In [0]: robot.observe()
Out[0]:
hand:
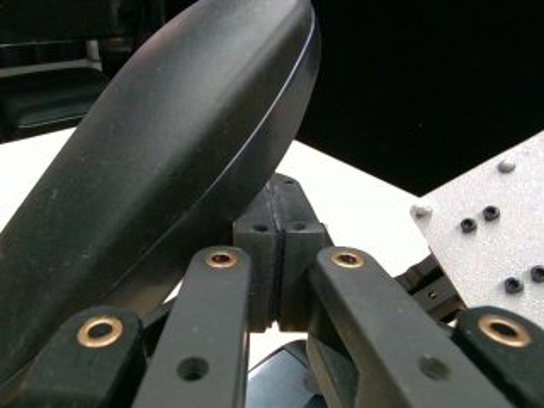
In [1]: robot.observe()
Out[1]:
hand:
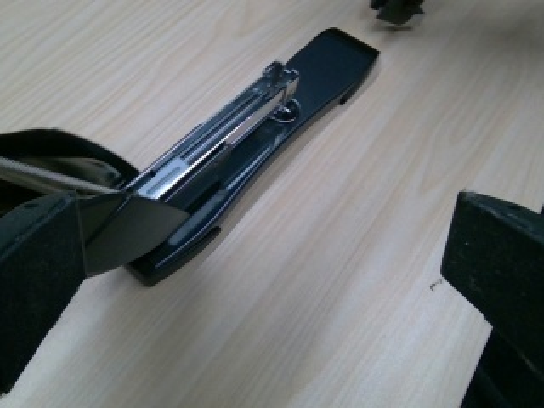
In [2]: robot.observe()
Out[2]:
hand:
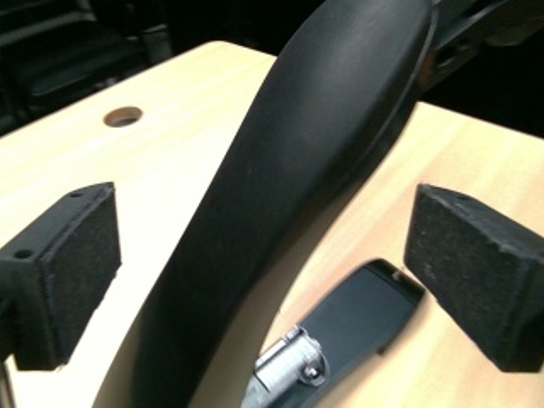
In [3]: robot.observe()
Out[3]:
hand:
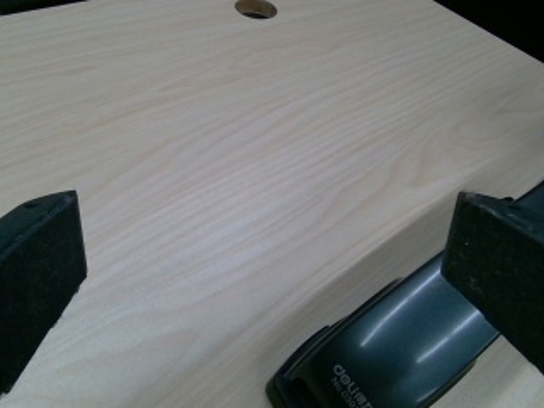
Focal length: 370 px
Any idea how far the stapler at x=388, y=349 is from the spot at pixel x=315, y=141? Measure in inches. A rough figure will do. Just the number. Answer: 7
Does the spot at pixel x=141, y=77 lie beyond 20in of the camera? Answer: no
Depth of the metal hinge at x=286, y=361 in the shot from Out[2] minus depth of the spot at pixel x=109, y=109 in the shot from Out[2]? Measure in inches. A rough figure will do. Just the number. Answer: -10
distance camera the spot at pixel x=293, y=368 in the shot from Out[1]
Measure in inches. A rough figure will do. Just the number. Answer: 7
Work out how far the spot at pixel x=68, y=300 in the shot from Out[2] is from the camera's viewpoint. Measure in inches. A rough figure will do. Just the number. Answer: 3
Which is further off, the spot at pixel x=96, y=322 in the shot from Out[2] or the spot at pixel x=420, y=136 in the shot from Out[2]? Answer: spot at pixel x=420, y=136 in the shot from Out[2]
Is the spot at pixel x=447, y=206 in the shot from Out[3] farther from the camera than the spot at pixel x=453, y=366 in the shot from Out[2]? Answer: yes
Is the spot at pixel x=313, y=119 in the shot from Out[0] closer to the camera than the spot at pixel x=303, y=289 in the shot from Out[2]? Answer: no
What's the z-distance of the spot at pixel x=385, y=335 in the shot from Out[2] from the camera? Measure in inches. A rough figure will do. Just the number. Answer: 9
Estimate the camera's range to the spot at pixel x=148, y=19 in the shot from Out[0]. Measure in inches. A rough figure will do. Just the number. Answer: 46
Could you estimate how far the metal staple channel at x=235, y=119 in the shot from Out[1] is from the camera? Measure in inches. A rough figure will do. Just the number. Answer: 8
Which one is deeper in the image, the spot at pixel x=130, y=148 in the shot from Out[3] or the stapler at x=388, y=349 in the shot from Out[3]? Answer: spot at pixel x=130, y=148 in the shot from Out[3]
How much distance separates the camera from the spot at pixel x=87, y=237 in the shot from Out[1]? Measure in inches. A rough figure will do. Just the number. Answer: 4
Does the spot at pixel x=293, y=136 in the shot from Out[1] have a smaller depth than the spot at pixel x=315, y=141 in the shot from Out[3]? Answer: yes
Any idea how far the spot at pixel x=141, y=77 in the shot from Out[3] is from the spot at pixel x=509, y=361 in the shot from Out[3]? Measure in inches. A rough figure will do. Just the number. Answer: 13
